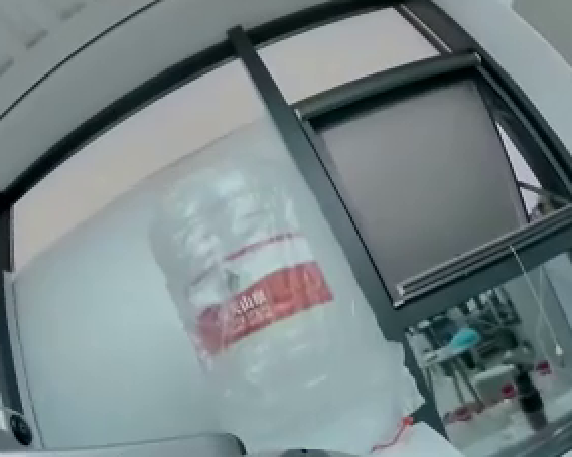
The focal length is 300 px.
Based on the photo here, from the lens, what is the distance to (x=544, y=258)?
0.835 metres

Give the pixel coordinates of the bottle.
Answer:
(256, 305)

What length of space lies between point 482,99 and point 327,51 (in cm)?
76.3

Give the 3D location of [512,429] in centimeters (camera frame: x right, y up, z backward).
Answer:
(85.5, -71.0, -78.6)

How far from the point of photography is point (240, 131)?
1316 mm

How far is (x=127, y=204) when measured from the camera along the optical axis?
1320 mm

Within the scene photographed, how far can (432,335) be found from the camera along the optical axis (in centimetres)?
92.5

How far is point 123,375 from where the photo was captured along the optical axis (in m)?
1.040

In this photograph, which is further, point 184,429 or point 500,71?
point 500,71

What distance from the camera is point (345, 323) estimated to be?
0.339 meters

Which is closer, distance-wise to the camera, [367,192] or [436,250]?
[436,250]

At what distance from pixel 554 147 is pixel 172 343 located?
1641 mm

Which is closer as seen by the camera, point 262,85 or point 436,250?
point 436,250

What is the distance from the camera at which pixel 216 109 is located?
142.4cm

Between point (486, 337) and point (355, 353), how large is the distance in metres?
0.905

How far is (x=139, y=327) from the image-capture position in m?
1.095

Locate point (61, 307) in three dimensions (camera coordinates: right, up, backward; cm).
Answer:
(-105.0, -30.9, -122.2)

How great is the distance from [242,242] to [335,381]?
19.8 centimetres
